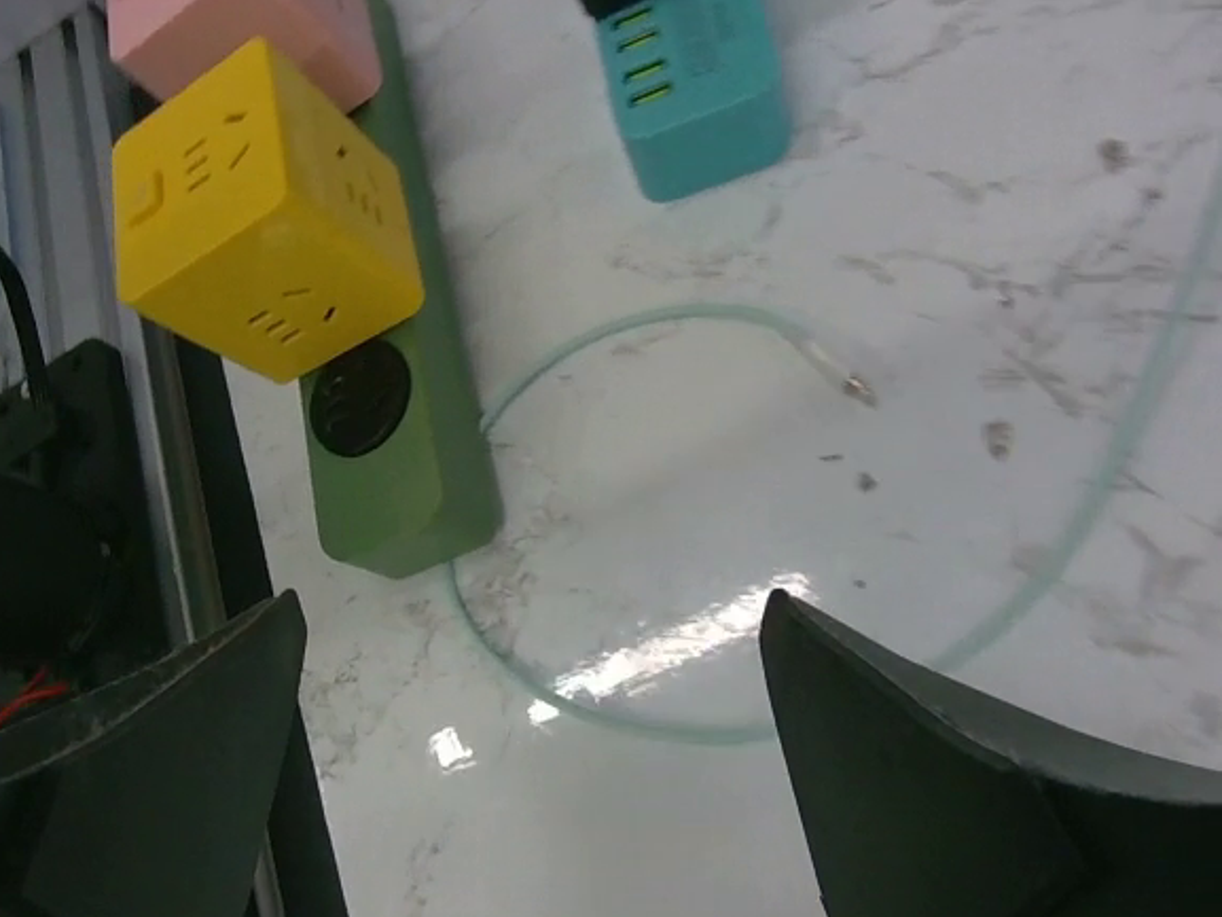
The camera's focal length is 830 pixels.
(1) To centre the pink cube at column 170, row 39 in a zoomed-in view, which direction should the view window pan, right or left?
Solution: Left.
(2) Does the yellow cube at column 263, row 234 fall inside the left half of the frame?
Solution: Yes.
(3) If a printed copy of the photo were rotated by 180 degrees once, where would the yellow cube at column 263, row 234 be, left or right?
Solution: Right.
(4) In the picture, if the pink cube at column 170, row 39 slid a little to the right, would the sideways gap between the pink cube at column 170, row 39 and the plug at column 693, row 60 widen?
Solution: No.
